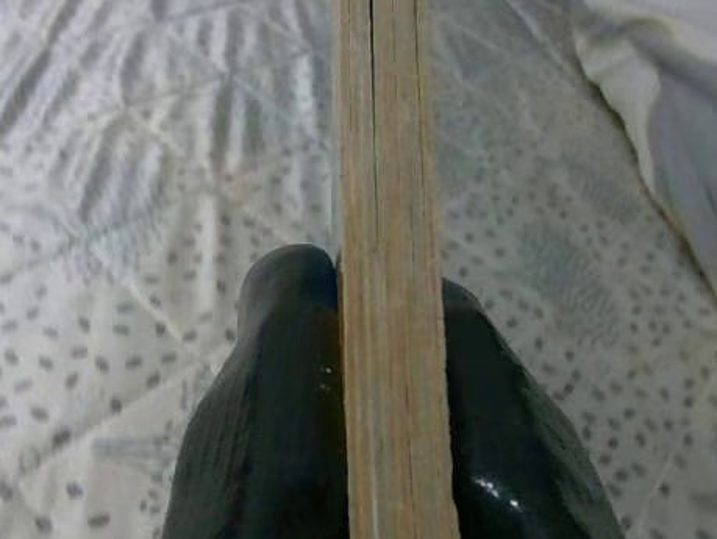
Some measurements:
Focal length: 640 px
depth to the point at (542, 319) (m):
0.402
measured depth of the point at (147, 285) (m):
0.339
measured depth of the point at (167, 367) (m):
0.309
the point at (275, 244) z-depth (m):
0.385
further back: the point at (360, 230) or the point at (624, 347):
point at (624, 347)
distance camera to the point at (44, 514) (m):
0.251
